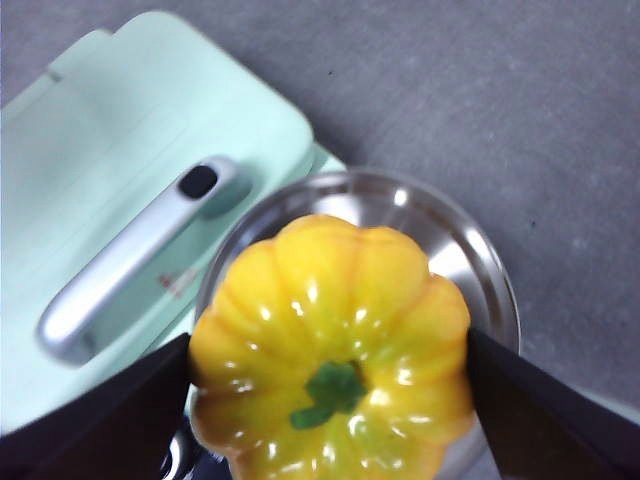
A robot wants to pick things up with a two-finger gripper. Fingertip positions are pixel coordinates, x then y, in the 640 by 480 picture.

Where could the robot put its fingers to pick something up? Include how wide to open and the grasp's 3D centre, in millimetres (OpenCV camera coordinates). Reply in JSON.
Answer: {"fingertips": [[119, 216], [164, 321]], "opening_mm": 70, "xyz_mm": [-107, 17, 260]}

